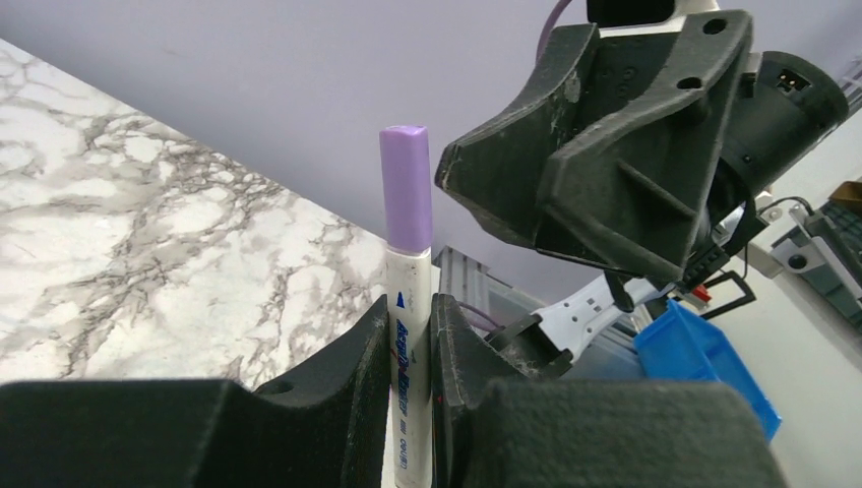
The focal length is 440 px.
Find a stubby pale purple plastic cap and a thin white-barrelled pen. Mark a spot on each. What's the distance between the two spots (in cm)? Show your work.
Stubby pale purple plastic cap: at (407, 187), depth ≈ 10.7 cm
Thin white-barrelled pen: at (409, 280), depth ≈ 11.5 cm
Difference in the image plane ≈ 2.3 cm
Depth difference = 11.5 − 10.7 = 0.8 cm
Total distance = √(difference in the image plane² + depth difference²) = √(2.3² + 0.8²) = 2.4 cm
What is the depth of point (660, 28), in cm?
18.7
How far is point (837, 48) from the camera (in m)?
0.54
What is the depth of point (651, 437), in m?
0.03
